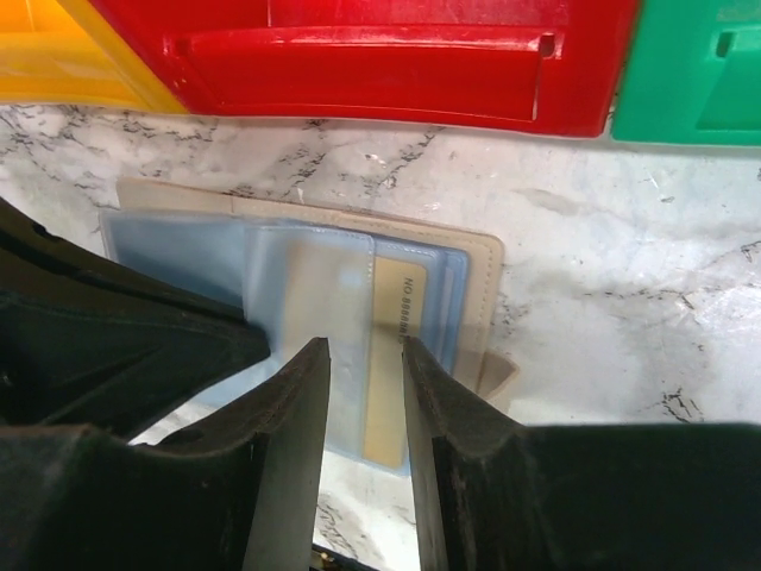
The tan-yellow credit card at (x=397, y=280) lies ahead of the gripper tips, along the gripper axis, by 3.0 cm.
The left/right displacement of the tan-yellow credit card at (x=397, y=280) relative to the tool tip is 1.1 cm to the right.
